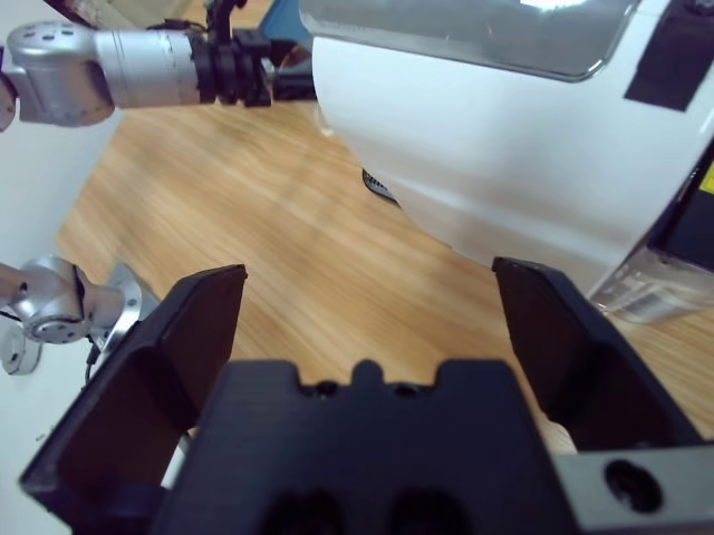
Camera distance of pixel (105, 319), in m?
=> 0.488 meters
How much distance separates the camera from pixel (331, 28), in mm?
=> 177 millimeters
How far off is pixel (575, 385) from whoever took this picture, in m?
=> 0.079 meters
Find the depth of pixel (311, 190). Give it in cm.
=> 44.6 centimeters
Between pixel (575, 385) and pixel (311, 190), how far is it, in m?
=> 0.415 meters
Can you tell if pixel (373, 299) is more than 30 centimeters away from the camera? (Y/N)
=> Y
